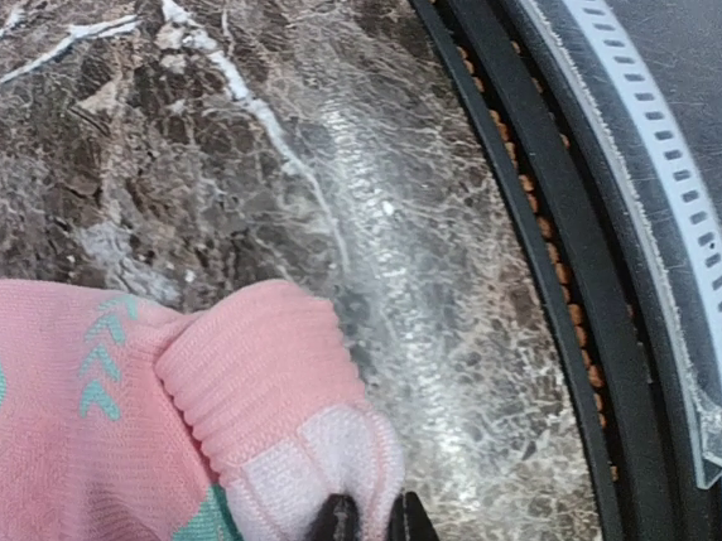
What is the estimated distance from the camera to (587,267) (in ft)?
0.479

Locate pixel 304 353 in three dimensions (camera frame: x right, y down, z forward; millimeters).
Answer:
(-12, 18, 94)

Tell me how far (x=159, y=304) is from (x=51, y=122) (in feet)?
0.264

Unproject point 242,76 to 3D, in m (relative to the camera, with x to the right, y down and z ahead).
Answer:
(-0.041, -0.067, 0.136)

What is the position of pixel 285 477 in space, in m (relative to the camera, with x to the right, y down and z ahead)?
(-0.016, 0.044, 0.084)

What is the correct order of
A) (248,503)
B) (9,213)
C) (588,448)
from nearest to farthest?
(248,503)
(9,213)
(588,448)

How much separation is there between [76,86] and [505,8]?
185 millimetres

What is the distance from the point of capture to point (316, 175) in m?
0.133

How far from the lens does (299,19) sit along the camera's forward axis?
146 mm

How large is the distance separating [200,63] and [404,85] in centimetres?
7.4

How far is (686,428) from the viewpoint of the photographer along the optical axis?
5.47 inches

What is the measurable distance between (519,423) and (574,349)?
1.32 inches

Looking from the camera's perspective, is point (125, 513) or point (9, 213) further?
point (9, 213)

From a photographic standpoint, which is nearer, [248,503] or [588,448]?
[248,503]

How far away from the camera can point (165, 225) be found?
12.1 centimetres

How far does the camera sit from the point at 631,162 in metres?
0.159

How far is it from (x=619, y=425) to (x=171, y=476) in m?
0.151

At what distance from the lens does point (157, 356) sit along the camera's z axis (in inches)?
3.85

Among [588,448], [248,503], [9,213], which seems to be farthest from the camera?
[588,448]

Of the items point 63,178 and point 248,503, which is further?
point 63,178

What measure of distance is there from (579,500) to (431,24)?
0.192 meters

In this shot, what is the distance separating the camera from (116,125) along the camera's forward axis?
12.4cm

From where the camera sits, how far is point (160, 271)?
11.8 cm
